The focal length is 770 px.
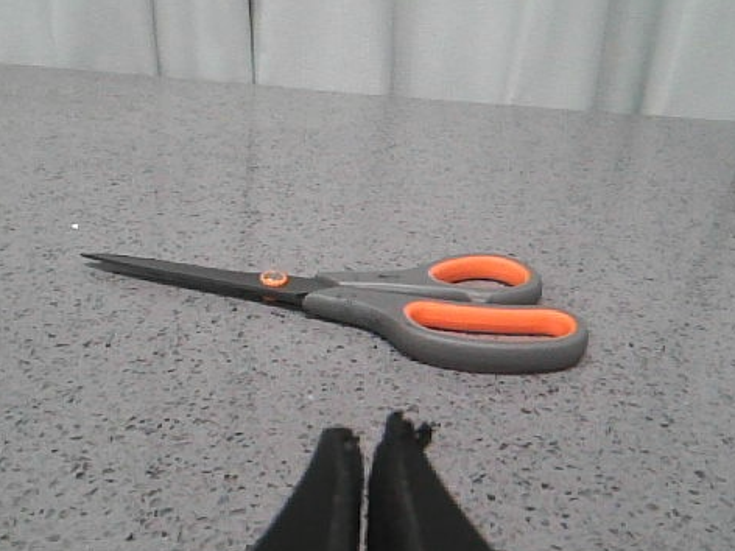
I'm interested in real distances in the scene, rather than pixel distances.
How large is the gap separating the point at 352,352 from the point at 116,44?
0.388 m

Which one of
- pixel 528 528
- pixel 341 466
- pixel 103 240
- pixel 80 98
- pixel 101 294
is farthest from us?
pixel 80 98

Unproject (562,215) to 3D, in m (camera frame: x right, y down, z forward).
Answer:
(0.104, -0.032, 0.407)

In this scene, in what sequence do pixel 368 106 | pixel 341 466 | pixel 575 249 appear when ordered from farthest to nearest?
pixel 368 106 → pixel 575 249 → pixel 341 466

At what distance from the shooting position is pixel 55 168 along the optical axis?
40.8cm

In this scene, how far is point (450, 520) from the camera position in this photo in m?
0.086

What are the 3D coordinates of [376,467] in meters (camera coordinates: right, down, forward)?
(0.001, 0.025, 0.099)

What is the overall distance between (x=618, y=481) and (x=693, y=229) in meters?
0.217

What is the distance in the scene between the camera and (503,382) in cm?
26.9

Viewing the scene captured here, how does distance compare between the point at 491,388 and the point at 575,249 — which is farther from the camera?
the point at 575,249

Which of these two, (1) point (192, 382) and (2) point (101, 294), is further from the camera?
(2) point (101, 294)

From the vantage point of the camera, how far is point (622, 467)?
0.234 m

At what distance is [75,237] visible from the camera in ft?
1.111

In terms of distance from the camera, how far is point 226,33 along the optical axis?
55.9 cm

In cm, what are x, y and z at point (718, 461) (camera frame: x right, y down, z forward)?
(10.9, 5.8, 24.0)

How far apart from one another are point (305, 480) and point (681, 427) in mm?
195

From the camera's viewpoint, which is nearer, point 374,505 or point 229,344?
point 374,505

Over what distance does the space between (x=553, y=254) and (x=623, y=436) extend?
13.3 cm

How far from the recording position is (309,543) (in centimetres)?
8.1

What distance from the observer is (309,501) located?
89 mm

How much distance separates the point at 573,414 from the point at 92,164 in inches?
11.43

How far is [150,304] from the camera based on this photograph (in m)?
0.294

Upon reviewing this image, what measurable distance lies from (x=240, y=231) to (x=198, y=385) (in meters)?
0.122
